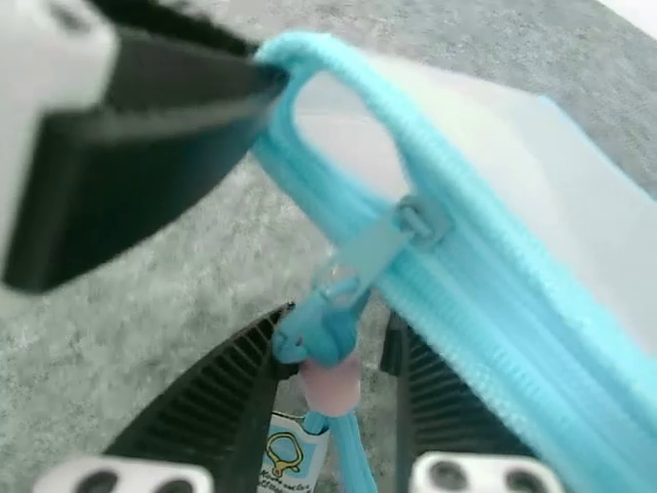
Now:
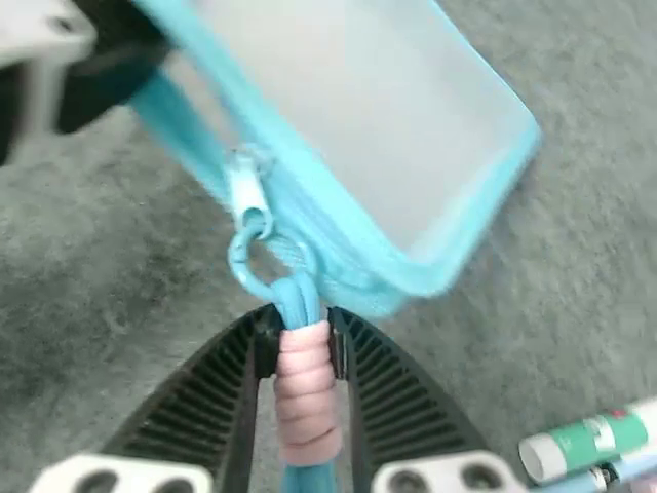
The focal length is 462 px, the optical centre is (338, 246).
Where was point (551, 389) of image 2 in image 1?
out of view
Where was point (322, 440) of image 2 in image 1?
moved
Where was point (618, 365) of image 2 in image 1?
out of view
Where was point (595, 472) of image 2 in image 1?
out of view
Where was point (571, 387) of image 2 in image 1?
out of view
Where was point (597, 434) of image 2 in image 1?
out of view
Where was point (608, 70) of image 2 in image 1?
out of view
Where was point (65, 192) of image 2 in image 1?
[74, 385]
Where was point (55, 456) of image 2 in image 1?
out of view
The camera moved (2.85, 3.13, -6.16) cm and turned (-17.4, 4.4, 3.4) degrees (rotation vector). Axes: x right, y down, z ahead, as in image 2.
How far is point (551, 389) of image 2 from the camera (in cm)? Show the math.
Match in image 1: out of view, so can't triangulate
Depth by eye ≈ 24.6 cm
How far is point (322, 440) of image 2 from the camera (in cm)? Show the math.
Match in image 1: it moved, so can't triangulate
Depth by eye ≈ 12.5 cm
